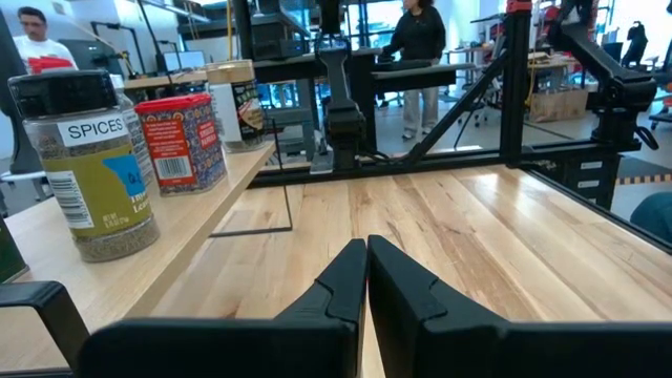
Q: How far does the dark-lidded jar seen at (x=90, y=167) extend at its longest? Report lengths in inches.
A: about 4.3 in
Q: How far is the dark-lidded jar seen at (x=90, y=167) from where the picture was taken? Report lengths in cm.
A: about 19.2 cm
